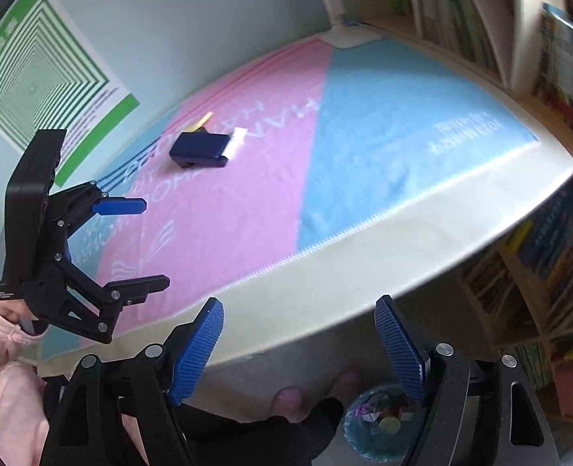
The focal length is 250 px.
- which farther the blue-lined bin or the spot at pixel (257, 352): the blue-lined bin
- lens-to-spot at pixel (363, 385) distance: 73.5 centimetres
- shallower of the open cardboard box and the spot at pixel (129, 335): no open cardboard box in view
